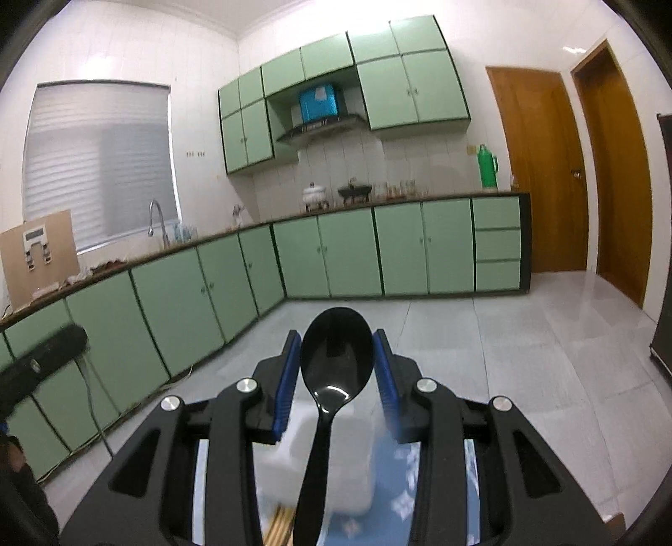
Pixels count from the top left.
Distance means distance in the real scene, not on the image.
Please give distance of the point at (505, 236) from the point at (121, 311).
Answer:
Approx. 2.42 m.
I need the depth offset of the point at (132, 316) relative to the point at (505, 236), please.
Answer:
Approx. -0.48 m.
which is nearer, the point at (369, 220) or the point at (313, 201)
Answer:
The point at (369, 220).
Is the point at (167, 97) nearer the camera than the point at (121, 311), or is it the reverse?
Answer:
The point at (121, 311).
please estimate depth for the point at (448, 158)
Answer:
Approx. 1.97 m.
